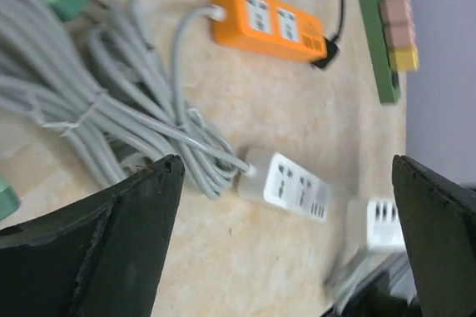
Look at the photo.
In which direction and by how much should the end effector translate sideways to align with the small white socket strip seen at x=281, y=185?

Looks like 0.5 cm left.

